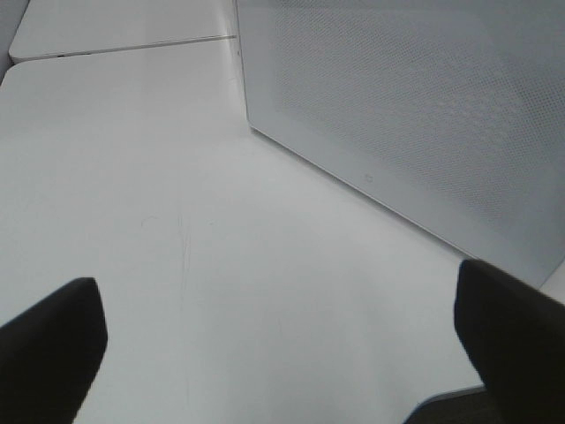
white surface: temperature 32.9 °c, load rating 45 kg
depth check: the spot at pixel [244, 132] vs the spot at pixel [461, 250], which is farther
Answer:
The spot at pixel [244, 132] is the farther one.
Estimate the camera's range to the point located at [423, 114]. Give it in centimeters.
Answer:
That's 33.6 centimeters.
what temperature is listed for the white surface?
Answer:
32.9 °c
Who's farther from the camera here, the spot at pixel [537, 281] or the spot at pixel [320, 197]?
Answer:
The spot at pixel [320, 197] is further.
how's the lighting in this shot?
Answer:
bright and fairly even
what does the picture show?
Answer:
a mostly bare white surface with a big grey finely textured panel at the upper right and black gripper fingers at the lower corners.
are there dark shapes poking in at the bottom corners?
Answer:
yes, there's a black one in each bottom corner.
